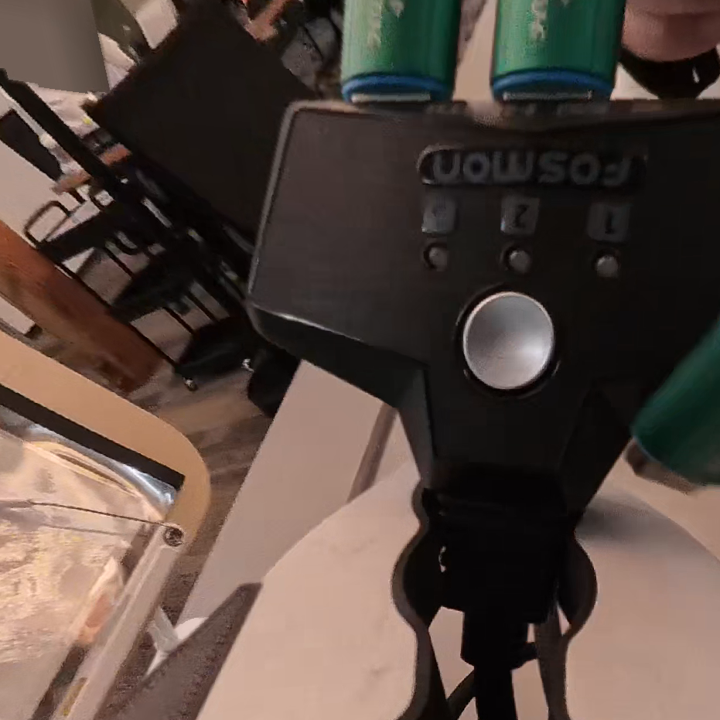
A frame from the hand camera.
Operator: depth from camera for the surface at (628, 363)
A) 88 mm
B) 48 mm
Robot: A
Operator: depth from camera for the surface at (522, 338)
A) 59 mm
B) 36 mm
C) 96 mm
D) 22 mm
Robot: C
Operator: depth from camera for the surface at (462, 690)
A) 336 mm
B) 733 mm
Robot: A
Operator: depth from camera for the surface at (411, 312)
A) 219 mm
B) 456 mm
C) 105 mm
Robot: C
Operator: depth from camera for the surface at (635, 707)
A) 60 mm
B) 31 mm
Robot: A
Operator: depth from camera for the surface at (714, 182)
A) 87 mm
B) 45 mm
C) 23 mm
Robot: A
